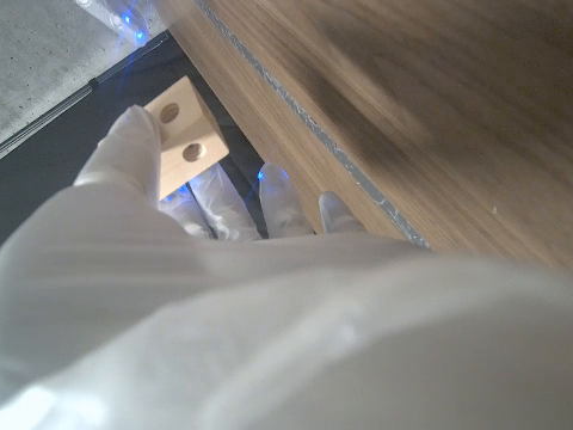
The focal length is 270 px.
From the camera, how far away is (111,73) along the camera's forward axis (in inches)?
28.98

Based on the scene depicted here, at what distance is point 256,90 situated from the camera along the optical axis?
1.150 ft

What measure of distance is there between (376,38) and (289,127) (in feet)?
0.591

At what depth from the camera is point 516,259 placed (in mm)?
153

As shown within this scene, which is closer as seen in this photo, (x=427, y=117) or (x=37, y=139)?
(x=427, y=117)

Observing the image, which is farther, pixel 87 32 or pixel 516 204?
pixel 87 32

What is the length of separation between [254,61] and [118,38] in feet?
2.339

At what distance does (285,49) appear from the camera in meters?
0.230

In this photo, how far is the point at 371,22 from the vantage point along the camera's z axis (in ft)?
0.474

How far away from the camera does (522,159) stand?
4.83 inches

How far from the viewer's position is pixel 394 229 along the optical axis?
0.795 ft

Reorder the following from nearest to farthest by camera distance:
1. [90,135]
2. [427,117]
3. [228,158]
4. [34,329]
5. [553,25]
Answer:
[34,329] → [553,25] → [427,117] → [228,158] → [90,135]

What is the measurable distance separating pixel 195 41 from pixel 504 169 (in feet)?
1.775

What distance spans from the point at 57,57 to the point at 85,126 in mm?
187

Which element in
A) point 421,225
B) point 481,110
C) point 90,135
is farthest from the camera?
point 90,135

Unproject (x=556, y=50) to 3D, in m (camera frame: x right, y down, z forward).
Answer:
(0.079, -0.045, 0.096)

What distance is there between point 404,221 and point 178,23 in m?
0.597

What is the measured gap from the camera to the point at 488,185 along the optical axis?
0.466ft

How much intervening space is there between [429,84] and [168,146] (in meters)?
0.123

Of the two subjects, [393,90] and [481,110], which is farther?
[393,90]

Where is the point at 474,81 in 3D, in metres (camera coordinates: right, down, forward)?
(0.072, -0.048, 0.120)

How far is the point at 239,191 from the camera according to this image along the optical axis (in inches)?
21.55

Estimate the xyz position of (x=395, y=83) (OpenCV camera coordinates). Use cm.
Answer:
(5.5, -6.4, 15.3)
